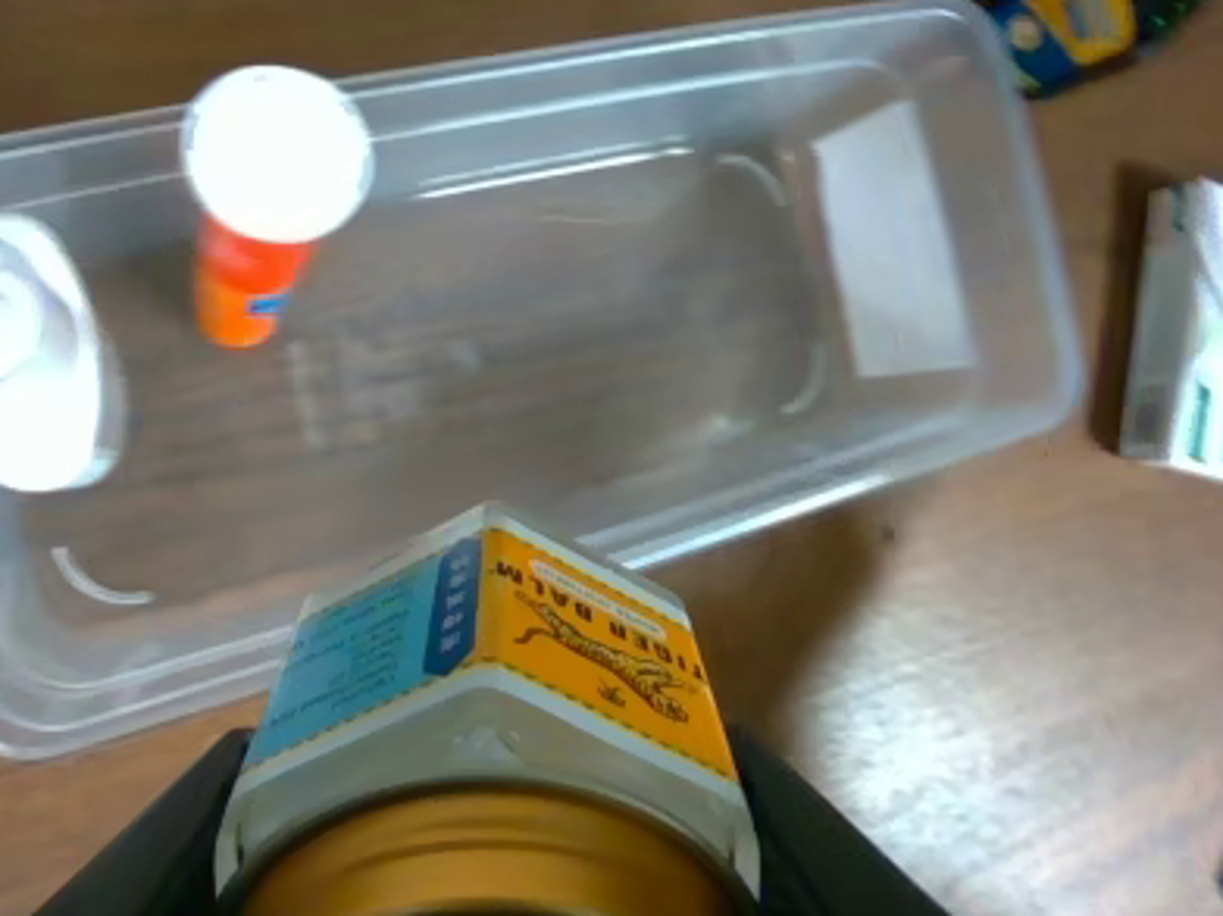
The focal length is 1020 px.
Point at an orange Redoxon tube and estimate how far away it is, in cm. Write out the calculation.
Pixel: (276, 132)
Endpoints: (205, 210), (364, 195)
Size in the image = √((364 - 205)² + (210 - 195)²) = 160 px
True size ≈ 3.0 cm
Distance from the camera = focal length × true size / size in the image = 1020 × 3.0 / 160 = 19.1 cm
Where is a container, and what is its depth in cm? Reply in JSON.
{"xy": [677, 307], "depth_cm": 37.8}
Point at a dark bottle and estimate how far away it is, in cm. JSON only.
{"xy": [1102, 1], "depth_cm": 37.7}
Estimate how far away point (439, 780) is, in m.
0.072
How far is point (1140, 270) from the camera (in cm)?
45.3
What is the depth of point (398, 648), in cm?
8.4
